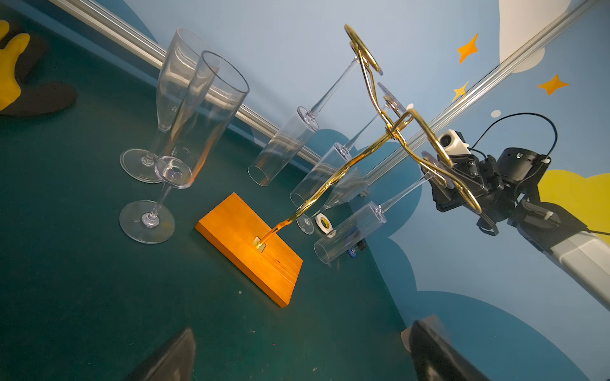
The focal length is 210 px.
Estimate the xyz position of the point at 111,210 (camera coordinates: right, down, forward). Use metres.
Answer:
(-0.253, -0.003, 0.285)

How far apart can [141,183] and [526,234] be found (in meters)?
0.637

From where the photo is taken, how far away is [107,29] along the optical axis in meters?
0.363

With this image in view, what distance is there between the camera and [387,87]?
67.1 centimetres

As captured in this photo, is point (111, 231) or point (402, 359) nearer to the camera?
point (111, 231)

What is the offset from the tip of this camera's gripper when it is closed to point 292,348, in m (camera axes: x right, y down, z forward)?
(-0.013, 0.168, 0.277)

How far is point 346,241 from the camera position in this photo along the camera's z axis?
398 millimetres

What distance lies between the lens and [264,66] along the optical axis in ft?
1.725

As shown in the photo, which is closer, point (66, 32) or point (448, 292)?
point (66, 32)

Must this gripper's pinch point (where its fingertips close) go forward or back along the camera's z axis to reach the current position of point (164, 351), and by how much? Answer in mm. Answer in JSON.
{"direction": "back", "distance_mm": 21}

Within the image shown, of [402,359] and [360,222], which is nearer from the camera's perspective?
[360,222]

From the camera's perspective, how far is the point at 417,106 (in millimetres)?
766

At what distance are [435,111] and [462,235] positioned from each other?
43.8 centimetres

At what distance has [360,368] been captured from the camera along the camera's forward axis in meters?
0.467

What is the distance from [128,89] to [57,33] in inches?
4.59

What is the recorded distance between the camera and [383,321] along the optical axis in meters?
0.641

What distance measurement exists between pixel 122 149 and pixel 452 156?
1.829 ft

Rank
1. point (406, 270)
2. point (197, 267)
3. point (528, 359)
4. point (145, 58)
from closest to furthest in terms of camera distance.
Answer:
point (197, 267), point (145, 58), point (528, 359), point (406, 270)

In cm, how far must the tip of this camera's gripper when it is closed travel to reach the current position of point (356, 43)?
22.6

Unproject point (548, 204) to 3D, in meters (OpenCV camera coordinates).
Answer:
(0.418, -0.015, 0.359)

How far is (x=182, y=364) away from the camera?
7.8cm

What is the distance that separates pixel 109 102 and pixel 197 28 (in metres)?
0.219

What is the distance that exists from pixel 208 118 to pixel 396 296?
33.58 inches

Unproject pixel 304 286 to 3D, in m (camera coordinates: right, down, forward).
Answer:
(0.009, 0.152, 0.475)

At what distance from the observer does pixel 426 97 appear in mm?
744

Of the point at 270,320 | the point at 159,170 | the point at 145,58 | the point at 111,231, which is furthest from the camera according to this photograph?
the point at 145,58

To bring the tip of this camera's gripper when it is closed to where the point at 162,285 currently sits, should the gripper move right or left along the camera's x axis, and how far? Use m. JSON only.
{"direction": "left", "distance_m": 0.181}
